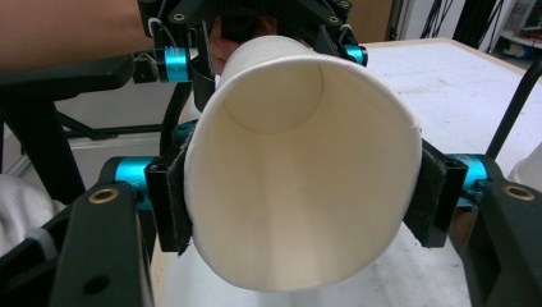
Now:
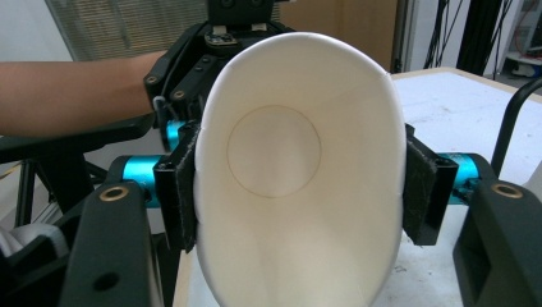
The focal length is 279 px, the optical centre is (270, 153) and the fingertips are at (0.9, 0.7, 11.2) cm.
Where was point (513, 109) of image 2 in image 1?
[523, 89]
